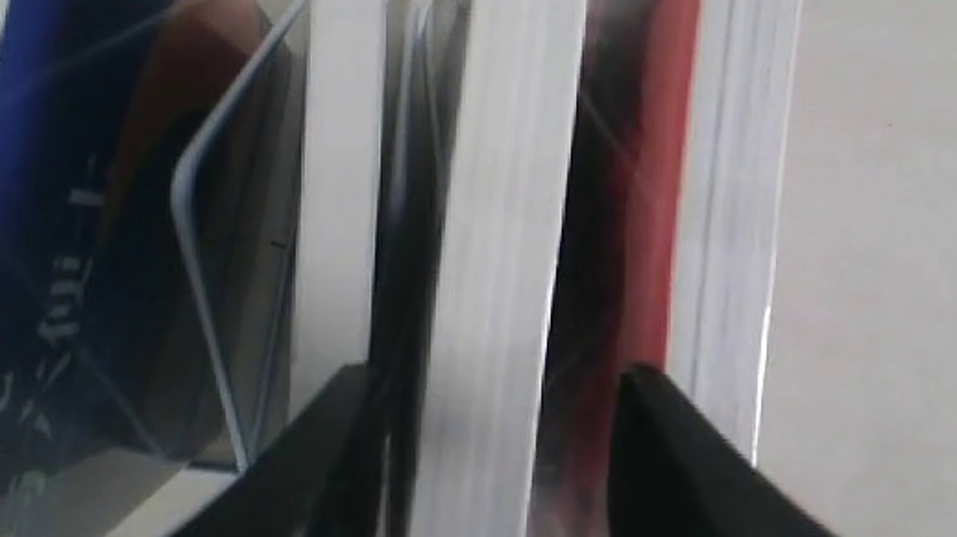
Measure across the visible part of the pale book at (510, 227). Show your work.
Real span ~ 1.7 cm
Endpoints: (445, 220), (561, 233)
Span in the image = sqrt((561 - 445)**2 + (233 - 220)**2) = 117 px
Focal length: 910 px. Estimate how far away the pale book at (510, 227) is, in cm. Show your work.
Distance from the camera = focal length * real span / span in the image = 910 * 1.7 / 117 = 13.2 cm
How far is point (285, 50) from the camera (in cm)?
34.0
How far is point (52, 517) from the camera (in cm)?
18.3
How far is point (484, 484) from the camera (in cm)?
13.1
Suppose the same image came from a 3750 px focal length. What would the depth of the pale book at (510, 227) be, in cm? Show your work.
Distance from the camera = focal length * real span / span in the image = 3750 * 1.7 / 117 = 54.5 cm
